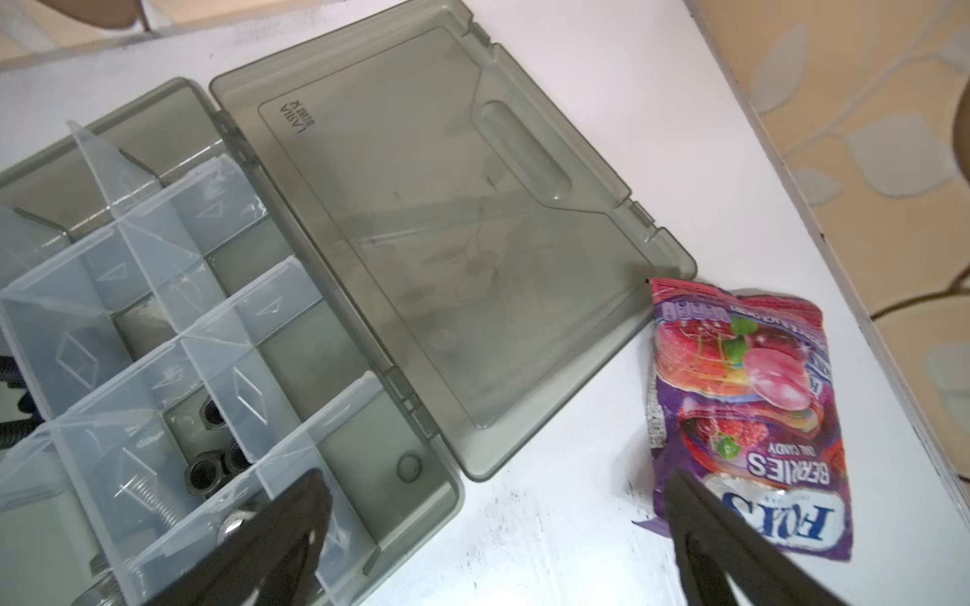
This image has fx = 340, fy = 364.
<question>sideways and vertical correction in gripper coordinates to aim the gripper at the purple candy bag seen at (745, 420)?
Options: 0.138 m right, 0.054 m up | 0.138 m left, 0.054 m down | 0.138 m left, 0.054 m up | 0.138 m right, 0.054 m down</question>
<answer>0.138 m right, 0.054 m down</answer>
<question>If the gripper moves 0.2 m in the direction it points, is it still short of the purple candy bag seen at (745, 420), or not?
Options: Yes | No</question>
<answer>No</answer>
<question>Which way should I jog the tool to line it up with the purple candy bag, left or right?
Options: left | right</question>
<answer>right</answer>
